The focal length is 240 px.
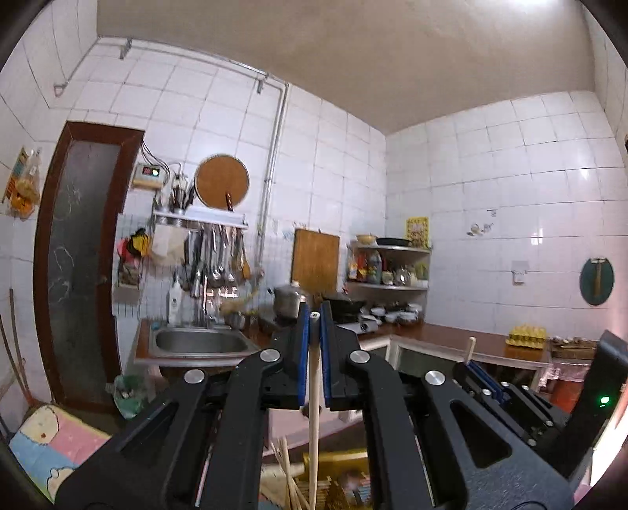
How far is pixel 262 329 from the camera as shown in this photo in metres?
1.386

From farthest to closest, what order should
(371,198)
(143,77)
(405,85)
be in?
1. (371,198)
2. (405,85)
3. (143,77)

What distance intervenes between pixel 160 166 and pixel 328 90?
154.0cm

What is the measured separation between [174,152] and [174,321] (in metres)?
1.020

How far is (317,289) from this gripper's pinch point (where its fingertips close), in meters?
1.747

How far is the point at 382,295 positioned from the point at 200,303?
63.64 inches

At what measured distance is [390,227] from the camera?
237.5cm

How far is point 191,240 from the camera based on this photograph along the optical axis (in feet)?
4.219

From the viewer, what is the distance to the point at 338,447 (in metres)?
1.121

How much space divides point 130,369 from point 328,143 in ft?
7.582

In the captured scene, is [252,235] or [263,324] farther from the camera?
[252,235]

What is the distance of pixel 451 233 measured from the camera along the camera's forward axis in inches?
71.98

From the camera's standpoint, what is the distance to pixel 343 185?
2.085 meters

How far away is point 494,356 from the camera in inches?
38.15

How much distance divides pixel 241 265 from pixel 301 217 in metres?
0.611

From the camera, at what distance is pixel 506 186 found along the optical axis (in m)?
1.423

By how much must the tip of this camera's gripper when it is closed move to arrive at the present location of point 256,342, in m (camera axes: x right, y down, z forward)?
(-0.293, 0.439, 1.024)

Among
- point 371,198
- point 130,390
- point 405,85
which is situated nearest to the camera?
point 130,390

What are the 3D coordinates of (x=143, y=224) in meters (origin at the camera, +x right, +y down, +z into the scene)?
(-0.986, -0.145, 1.150)

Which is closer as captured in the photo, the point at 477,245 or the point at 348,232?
the point at 477,245

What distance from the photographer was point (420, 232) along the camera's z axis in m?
2.085

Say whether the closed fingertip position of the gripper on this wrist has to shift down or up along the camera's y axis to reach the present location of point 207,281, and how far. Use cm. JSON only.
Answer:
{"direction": "down", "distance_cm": 14.6}

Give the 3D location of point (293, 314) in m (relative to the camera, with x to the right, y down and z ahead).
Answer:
(-0.113, 0.356, 1.307)

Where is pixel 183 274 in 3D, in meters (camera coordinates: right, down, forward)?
(-0.756, 0.144, 1.266)

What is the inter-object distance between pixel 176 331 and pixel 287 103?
1.837 meters

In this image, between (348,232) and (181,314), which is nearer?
(181,314)

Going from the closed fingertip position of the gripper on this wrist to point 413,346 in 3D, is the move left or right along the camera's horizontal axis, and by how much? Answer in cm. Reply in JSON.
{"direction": "right", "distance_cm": 64.6}
